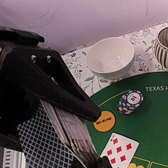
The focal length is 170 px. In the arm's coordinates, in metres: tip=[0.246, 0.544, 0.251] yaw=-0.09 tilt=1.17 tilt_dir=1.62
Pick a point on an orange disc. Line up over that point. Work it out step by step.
Orange disc: at (104, 121)
Where the gripper would land: (91, 163)
Gap right in the image ≈ -0.046 m (measured in the arm's xy plane; from this camera angle, the point appears right of the landing spot)
Gap up in the image ≈ 0.137 m
Image right, in the arm's axes = (cos(yaw), sin(yaw)) = (cos(-0.09), sin(-0.09)) = (0.996, -0.090)
Image up, in the arm's axes = (-sin(yaw), cos(yaw)) = (0.090, 0.996)
Move = gap right · image right + gap up · image up = -0.046 · (0.996, -0.090) + 0.137 · (0.090, 0.996) = (-0.033, 0.141) m
New position = tip + move = (0.246, 0.544) + (-0.033, 0.141) = (0.213, 0.685) m
Distance to move = √((-0.033)² + 0.141²) = 0.145 m
Lined up before the move (within 0.02 m)? 0.145 ≥ 0.02, so no
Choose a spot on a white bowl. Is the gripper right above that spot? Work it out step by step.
White bowl: at (111, 57)
Where the gripper would land: (91, 163)
Gap right in the image ≈ -0.010 m (measured in the arm's xy plane; from this camera angle, the point appears right of the landing spot)
Gap up in the image ≈ 0.297 m
Image right, in the arm's axes = (cos(yaw), sin(yaw)) = (cos(-0.09), sin(-0.09)) = (0.996, -0.090)
Image up, in the arm's axes = (-sin(yaw), cos(yaw)) = (0.090, 0.996)
Move = gap right · image right + gap up · image up = -0.010 · (0.996, -0.090) + 0.297 · (0.090, 0.996) = (0.017, 0.297) m
New position = tip + move = (0.246, 0.544) + (0.017, 0.297) = (0.263, 0.841) m
Distance to move = √(0.017² + 0.297²) = 0.297 m
Lined up (within 0.02 m)? 0.297 ≥ 0.02, so no
